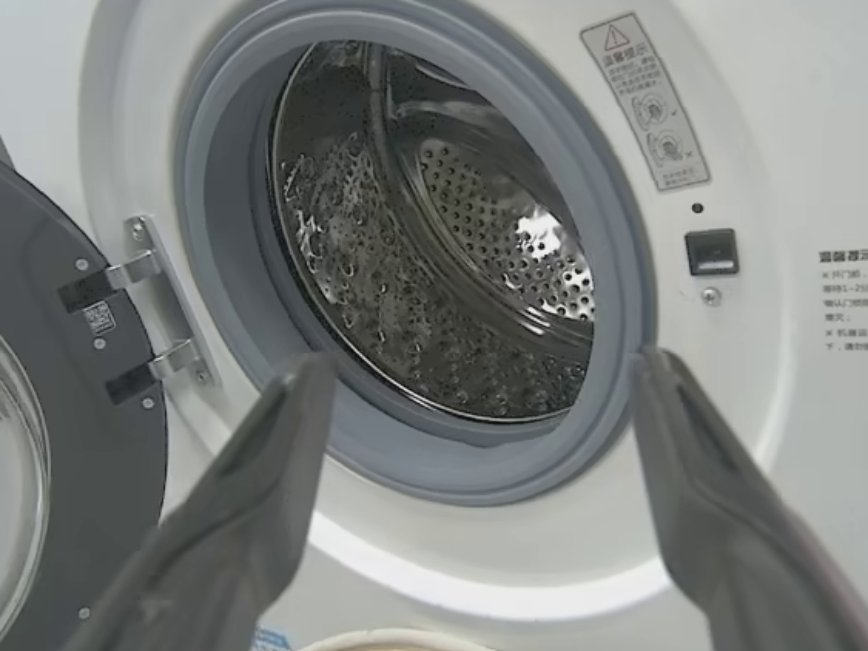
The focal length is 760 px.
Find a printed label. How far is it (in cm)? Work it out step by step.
Location: (619, 45)
Opposite edges: (608, 22), (691, 184)
Apparent size = sqrt((691 - 608)^2 + (184 - 22)^2) = 182 px
True size: about 7.9 cm
Depth = focal length * true size / apparent size = 760 * 7.9 / 182 = 33.0 cm
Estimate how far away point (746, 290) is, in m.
0.341
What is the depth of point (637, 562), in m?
0.441
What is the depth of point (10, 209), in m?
0.470
